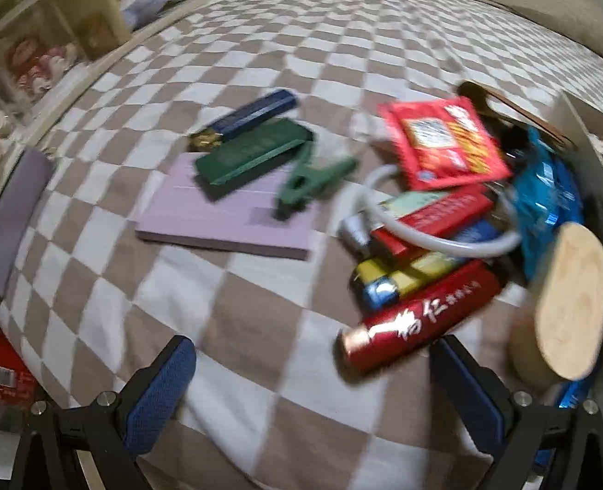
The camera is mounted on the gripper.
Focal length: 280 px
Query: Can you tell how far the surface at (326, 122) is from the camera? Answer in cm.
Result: Its depth is about 17.8 centimeters.
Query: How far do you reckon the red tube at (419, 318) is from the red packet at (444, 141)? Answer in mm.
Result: The distance is about 103 millimeters.
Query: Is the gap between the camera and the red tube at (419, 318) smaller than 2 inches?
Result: No
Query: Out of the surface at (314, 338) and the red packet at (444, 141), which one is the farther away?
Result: It's the red packet at (444, 141).
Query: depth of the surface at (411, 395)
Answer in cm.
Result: That's 9.3 centimeters.
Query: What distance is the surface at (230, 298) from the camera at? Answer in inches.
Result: I'd say 4.6 inches.
